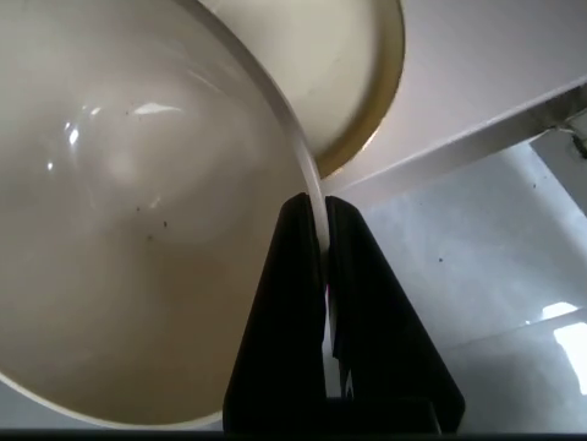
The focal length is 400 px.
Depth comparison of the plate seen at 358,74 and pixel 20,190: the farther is the plate seen at 358,74.
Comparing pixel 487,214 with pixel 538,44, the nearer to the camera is pixel 538,44.
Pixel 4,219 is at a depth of 180 millimeters.
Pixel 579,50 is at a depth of 196 millimeters.
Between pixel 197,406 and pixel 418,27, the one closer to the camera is pixel 197,406.
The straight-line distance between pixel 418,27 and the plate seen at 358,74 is 40 millimeters.
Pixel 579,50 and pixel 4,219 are 285 millimeters apart.
